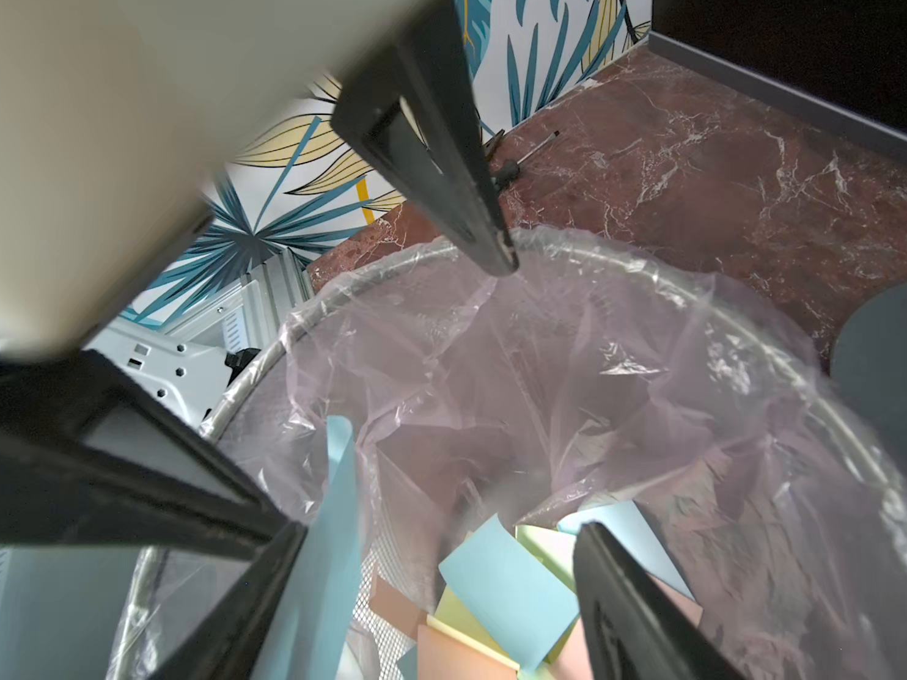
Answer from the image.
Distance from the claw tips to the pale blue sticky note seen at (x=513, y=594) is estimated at 18.9 cm.
